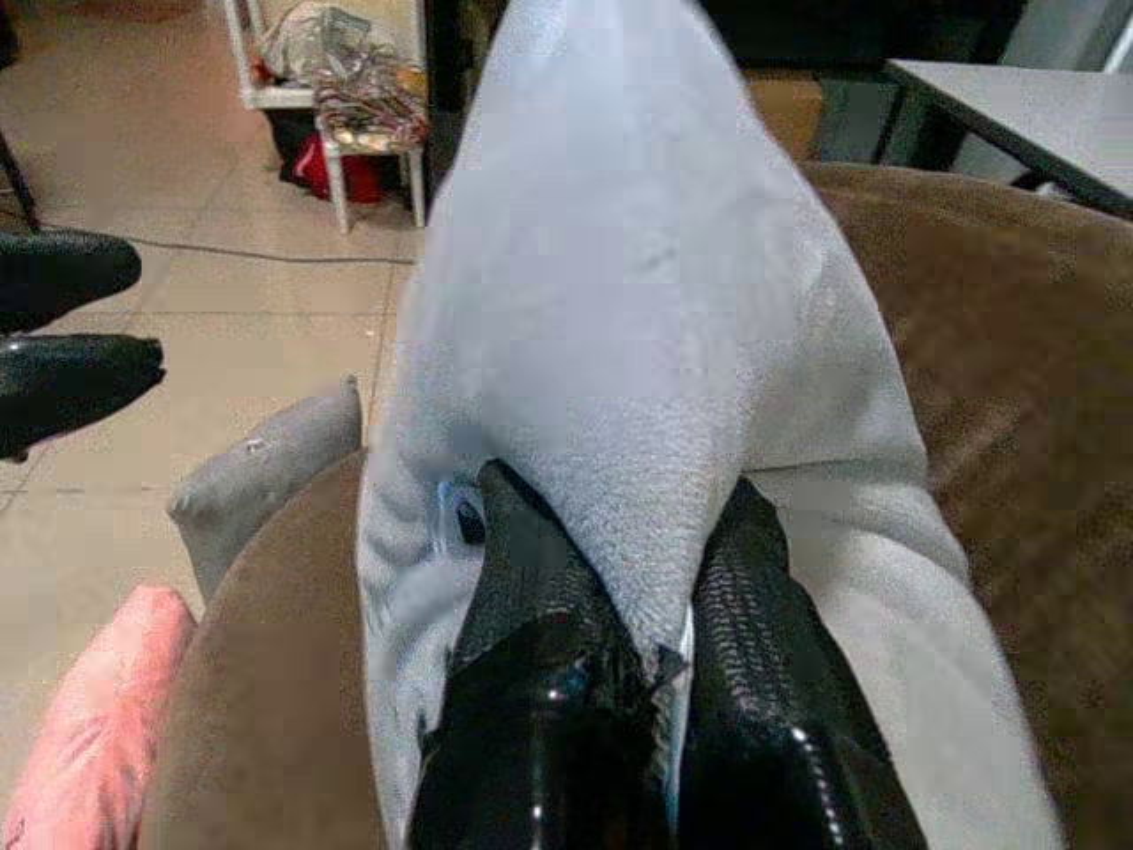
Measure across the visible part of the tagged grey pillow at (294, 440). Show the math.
Physical span ≈ 25.9 cm
Edge pixels: (187, 547), (355, 380)
Span in pixels = √((355 - 187)² + (547 - 380)²) = 237 px
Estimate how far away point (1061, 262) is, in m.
0.47
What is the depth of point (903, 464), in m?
0.14
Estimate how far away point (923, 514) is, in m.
0.14
